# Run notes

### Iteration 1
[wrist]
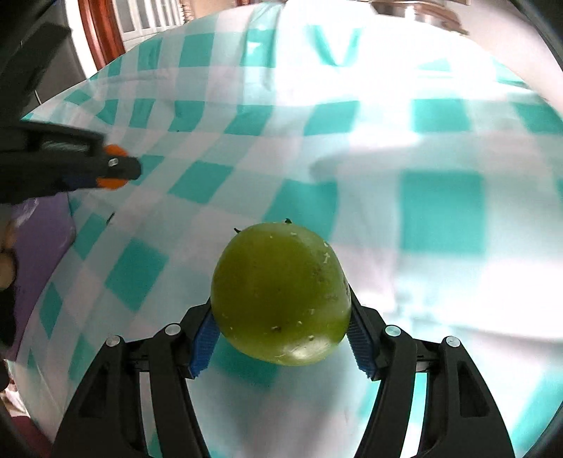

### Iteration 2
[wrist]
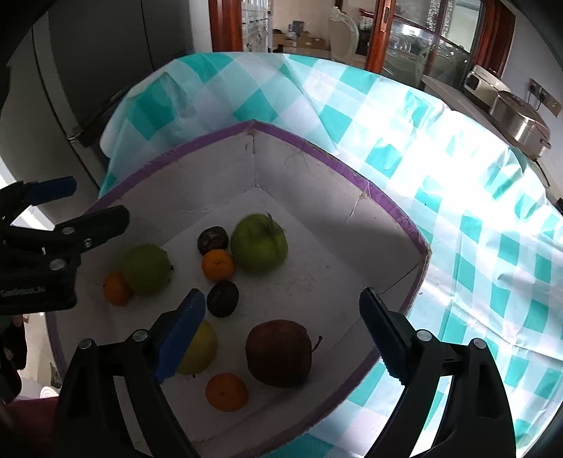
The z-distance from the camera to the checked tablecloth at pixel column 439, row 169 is 30 cm.
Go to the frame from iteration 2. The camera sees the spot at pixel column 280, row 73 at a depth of 26 cm.
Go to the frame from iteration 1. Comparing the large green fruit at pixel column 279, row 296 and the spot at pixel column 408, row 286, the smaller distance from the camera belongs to the large green fruit at pixel column 279, row 296.
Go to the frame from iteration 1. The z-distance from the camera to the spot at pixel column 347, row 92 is 21 cm.
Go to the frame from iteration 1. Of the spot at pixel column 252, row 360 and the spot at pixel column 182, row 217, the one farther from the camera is the spot at pixel column 182, row 217.
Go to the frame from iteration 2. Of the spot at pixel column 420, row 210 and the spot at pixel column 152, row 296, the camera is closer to the spot at pixel column 152, row 296.
